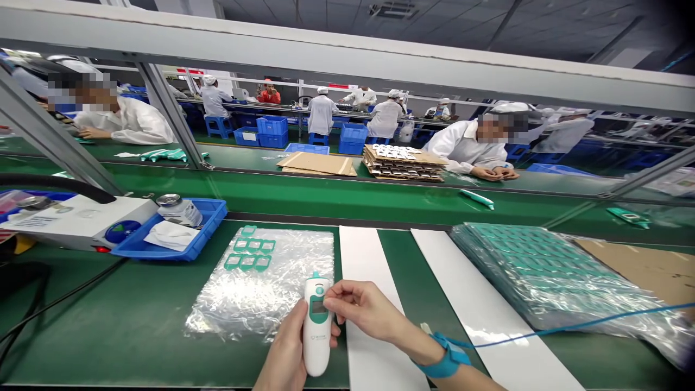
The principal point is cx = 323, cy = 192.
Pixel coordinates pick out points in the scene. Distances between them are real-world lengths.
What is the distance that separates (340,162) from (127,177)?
53.87 inches

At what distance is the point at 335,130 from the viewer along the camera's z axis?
3425mm

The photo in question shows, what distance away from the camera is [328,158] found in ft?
3.248

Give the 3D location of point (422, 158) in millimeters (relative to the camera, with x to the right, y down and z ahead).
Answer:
(482, -224, 829)

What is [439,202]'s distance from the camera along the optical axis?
1.220m

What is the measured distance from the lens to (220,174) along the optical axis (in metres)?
0.786

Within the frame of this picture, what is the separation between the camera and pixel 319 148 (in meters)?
1.749

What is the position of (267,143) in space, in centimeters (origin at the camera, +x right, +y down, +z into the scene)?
(-105.7, -122.4, 317.0)

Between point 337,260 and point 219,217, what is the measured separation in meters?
0.341

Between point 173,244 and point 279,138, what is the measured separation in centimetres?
316.6

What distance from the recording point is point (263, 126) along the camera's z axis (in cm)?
274.5

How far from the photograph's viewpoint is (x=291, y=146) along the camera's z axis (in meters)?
1.784

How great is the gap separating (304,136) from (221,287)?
13.324ft

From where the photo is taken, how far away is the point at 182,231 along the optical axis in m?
0.409

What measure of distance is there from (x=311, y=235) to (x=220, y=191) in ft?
2.213

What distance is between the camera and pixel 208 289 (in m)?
0.311

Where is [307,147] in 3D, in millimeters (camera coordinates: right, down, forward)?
(-178, -626, 1756)
